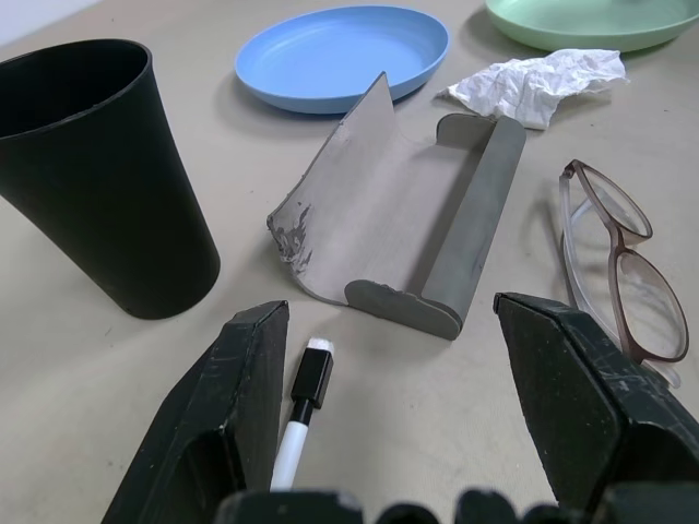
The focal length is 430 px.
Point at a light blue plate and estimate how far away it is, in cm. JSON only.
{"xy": [317, 60], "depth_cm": 39.8}
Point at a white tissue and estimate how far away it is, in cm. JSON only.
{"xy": [520, 90], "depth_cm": 30.5}
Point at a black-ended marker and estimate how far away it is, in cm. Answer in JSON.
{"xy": [309, 388], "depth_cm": 18.4}
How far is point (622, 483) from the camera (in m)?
0.06
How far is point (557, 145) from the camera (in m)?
0.29
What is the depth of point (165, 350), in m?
0.21
